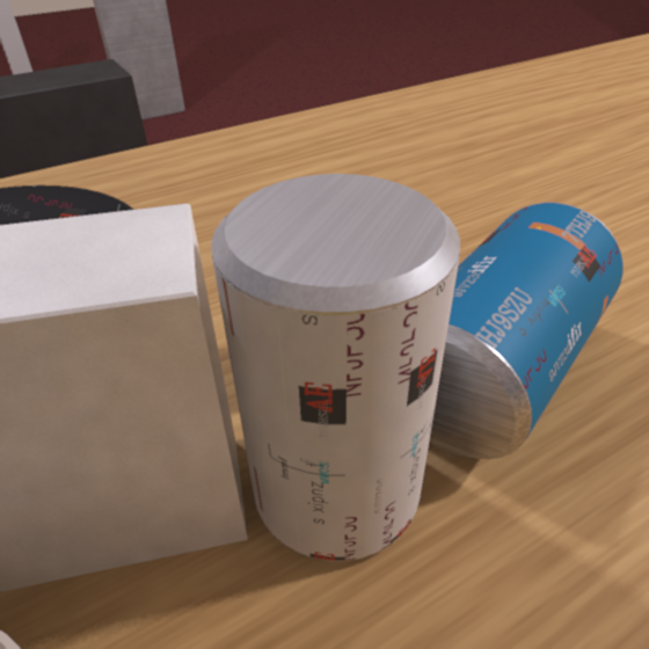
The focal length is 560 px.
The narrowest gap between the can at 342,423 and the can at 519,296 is 0.6 cm.
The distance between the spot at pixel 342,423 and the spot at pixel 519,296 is 10.3 cm.
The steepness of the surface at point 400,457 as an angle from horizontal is 90°.
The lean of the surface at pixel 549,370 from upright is 25°.
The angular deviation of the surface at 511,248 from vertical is 77°.
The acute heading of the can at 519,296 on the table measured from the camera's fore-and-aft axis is 39°.
